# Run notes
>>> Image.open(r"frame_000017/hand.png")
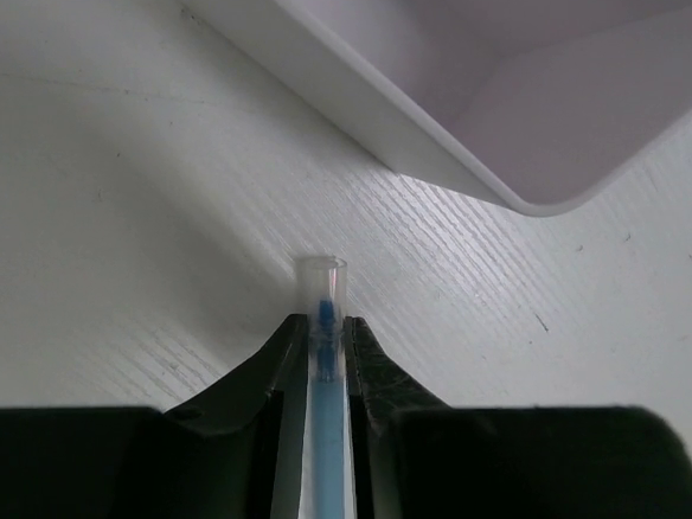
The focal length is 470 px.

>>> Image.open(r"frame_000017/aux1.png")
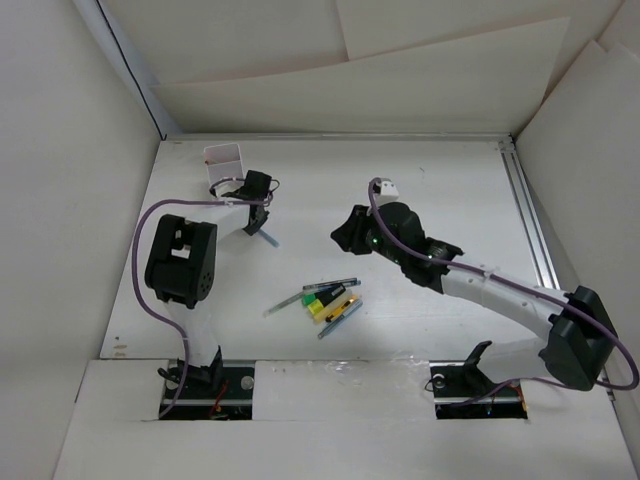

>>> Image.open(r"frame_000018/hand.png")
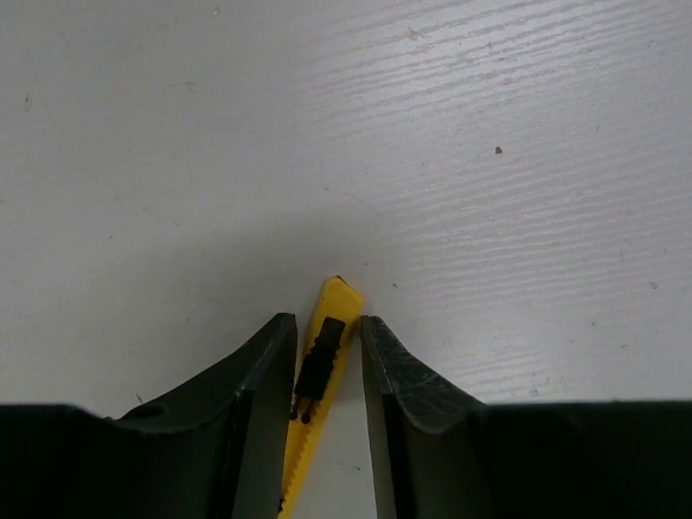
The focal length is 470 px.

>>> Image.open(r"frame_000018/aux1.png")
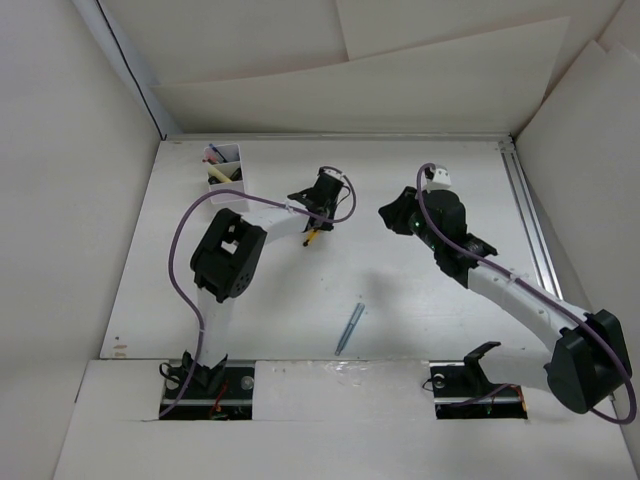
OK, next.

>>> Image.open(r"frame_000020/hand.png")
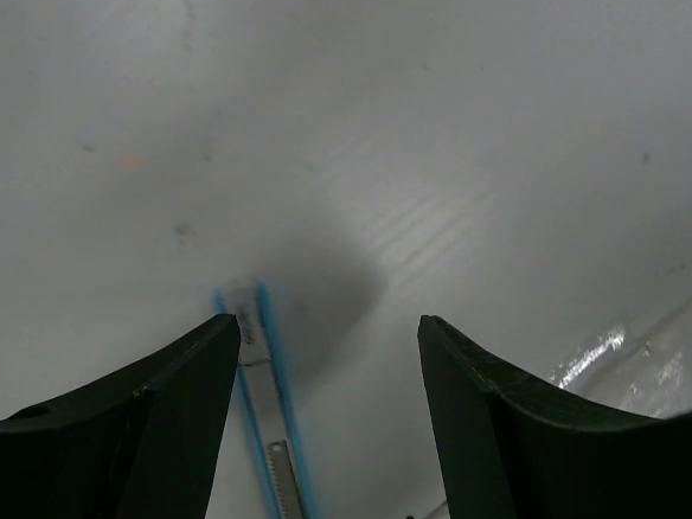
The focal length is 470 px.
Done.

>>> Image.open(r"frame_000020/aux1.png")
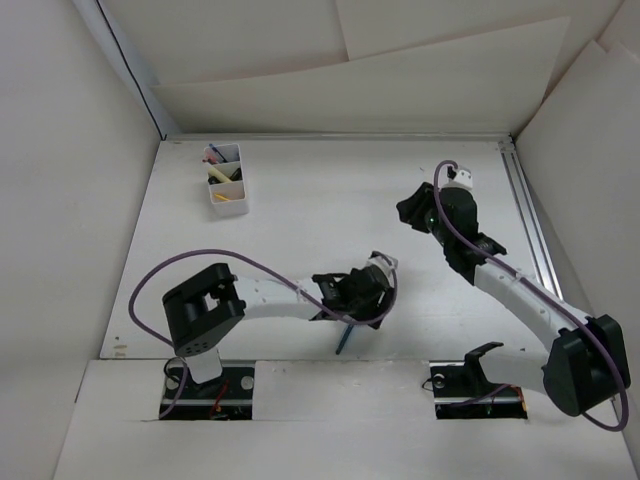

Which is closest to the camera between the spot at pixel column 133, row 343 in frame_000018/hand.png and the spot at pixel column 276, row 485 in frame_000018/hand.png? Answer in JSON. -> {"estimate": "spot at pixel column 276, row 485 in frame_000018/hand.png"}
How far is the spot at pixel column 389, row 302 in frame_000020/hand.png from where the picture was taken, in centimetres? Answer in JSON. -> {"estimate_cm": 17}
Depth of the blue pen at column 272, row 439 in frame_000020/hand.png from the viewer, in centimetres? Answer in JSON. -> {"estimate_cm": 17}
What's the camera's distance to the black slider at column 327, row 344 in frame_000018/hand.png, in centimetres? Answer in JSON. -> {"estimate_cm": 15}
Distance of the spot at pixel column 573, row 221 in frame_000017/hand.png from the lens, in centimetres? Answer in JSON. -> {"estimate_cm": 16}
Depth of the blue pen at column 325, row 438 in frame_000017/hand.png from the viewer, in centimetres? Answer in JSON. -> {"estimate_cm": 16}
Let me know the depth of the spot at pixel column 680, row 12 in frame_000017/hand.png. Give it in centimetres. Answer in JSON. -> {"estimate_cm": 8}
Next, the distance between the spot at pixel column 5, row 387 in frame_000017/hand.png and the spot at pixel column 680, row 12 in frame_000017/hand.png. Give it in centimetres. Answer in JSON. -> {"estimate_cm": 19}
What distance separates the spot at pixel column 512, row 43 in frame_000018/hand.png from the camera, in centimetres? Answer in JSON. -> {"estimate_cm": 13}
